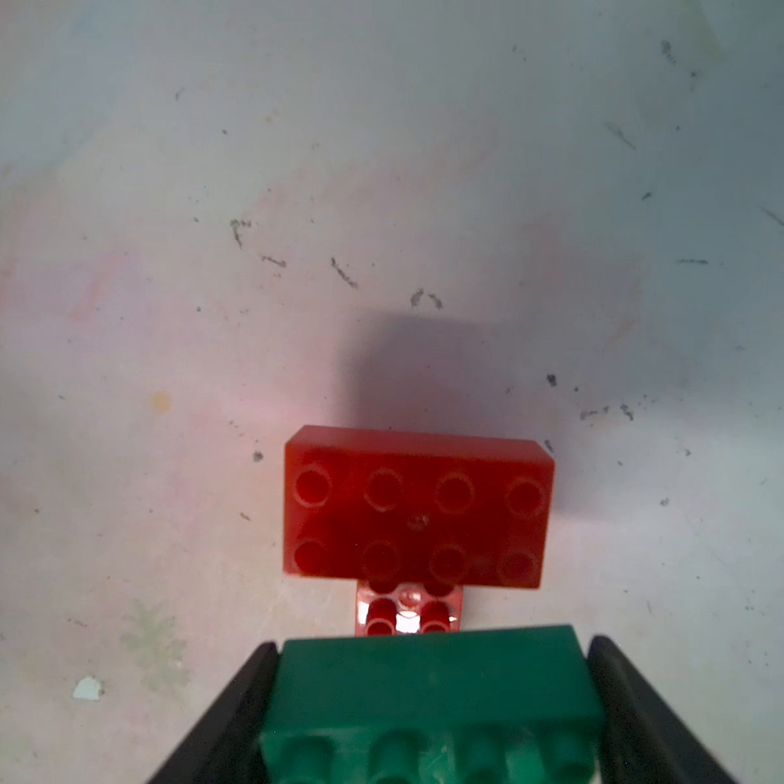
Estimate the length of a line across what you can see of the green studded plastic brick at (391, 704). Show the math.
Real span: about 5.7 cm
Endpoints: (269, 704), (600, 704)
Span in the image = 600 - 269 = 331 px
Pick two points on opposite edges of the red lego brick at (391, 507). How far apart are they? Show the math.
Real span: about 6.3 cm
Endpoints: (285, 500), (547, 518)
Span in the image = sqrt((547 - 285)^2 + (518 - 500)^2) = 263 px
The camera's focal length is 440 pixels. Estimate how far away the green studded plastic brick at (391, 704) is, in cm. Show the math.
Depth = focal length * real span / span in the image = 440 * 5.7 / 331 = 7.6 cm
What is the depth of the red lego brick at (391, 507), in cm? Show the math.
Depth = focal length * real span / span in the image = 440 * 6.3 / 263 = 10.5 cm
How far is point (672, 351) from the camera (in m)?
0.14
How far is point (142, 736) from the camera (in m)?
0.16
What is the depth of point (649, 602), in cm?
15.6
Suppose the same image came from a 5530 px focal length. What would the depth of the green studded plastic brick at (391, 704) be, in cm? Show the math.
Depth = focal length * real span / span in the image = 5530 * 5.7 / 331 = 95.2 cm
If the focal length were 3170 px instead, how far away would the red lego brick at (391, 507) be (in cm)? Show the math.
Depth = focal length * real span / span in the image = 3170 * 6.3 / 263 = 75.9 cm
